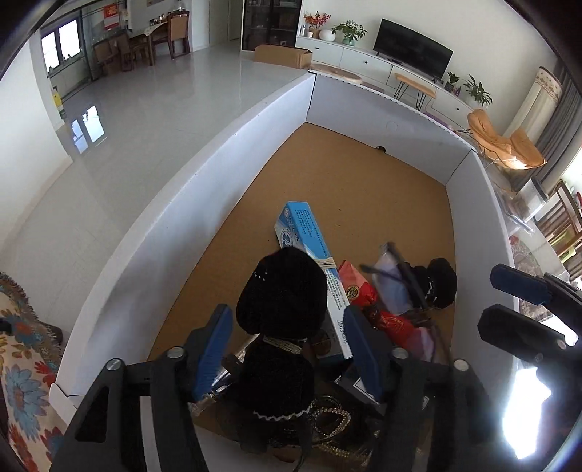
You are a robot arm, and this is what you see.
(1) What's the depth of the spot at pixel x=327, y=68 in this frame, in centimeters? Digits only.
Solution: 194.6
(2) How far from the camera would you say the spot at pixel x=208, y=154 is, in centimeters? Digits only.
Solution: 14.5
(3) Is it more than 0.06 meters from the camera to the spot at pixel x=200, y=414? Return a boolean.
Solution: true
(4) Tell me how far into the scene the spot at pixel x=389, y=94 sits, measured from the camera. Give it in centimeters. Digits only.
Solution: 197.3
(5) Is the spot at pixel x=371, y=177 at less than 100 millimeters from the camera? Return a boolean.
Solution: false
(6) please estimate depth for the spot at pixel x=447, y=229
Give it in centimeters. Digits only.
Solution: 26.6
